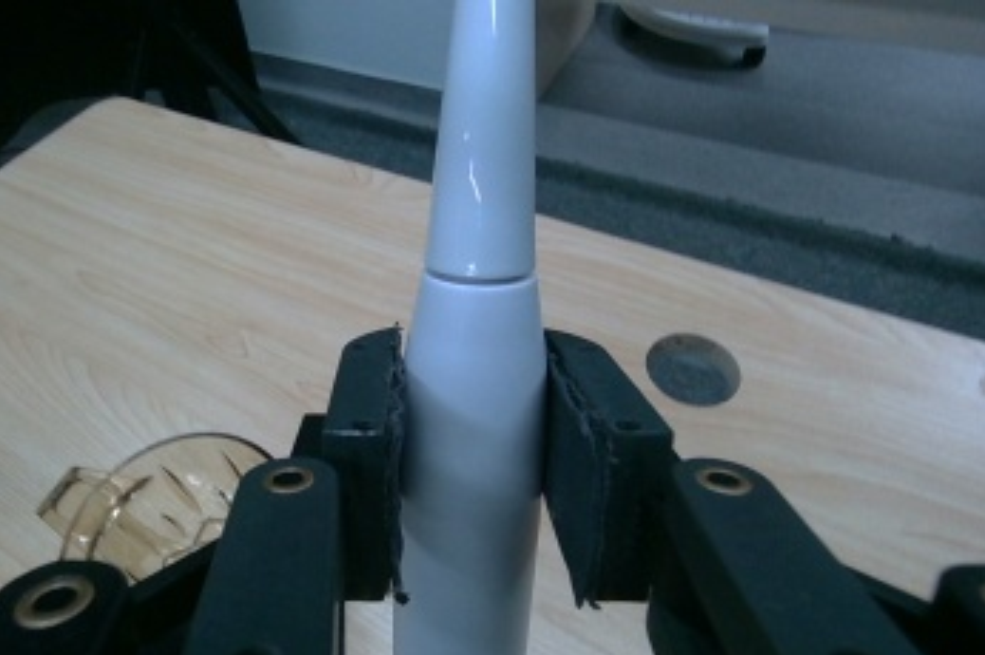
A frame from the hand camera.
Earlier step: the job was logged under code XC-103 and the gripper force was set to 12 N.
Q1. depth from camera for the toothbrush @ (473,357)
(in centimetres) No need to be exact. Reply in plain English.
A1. From the viewpoint of this photo, the toothbrush @ (473,357) is 9 centimetres away.

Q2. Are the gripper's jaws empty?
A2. No, they aren't.

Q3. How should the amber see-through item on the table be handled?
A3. Grip it gently and avoid knocking it, since it looks like glass and could break.

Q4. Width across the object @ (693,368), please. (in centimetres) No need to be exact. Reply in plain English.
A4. The object @ (693,368) is approximately 5 centimetres in width.

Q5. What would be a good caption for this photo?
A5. A black gripper holds a slim, pale tapered object upright over a wood-grain table.

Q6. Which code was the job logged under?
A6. XC-103

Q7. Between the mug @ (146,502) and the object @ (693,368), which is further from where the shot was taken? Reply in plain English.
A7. Of the pair the object @ (693,368) and the mug @ (146,502), the one farther out is the object @ (693,368).

